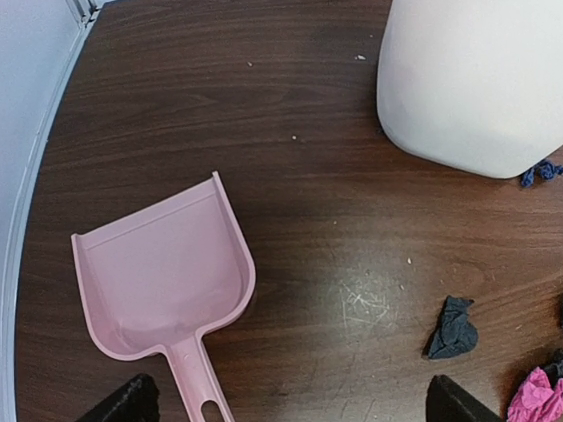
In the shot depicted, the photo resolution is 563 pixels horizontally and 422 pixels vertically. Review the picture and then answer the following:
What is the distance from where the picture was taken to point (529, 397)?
0.650 feet

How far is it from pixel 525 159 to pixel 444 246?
0.377 feet

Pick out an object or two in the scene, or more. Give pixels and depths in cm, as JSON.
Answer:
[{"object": "black wad", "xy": [453, 326], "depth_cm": 23.7}]

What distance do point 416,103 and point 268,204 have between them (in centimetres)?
14.8

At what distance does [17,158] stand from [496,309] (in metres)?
0.525

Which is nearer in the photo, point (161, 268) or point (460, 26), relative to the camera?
point (460, 26)

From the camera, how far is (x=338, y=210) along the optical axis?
28.5cm

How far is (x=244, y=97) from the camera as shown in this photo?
1.085 feet

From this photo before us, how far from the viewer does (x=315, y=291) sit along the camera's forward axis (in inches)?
10.23

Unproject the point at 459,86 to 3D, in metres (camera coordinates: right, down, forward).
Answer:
(0.123, -0.088, 0.201)

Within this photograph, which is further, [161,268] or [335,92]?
[335,92]

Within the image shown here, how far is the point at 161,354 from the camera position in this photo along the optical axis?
0.783 feet

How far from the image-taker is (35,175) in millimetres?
299

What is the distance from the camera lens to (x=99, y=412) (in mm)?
65

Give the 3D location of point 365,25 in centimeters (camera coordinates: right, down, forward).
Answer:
(10.7, -24.1, 38.3)

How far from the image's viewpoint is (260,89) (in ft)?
1.099

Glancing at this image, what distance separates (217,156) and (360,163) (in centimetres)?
13.2

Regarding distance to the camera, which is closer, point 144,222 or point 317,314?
point 317,314
